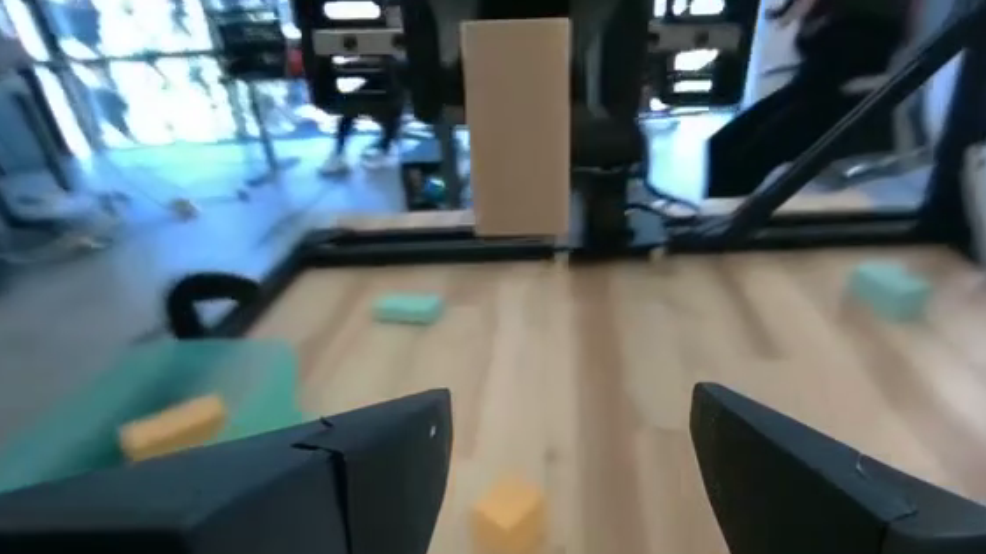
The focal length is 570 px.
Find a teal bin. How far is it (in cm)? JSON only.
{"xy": [167, 374], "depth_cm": 41.7}
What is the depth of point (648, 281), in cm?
59.8
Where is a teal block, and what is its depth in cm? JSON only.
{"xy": [888, 288], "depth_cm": 49.4}
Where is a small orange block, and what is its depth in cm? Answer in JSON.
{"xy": [509, 516], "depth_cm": 30.0}
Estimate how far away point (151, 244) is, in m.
3.224
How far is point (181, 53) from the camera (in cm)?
391.7
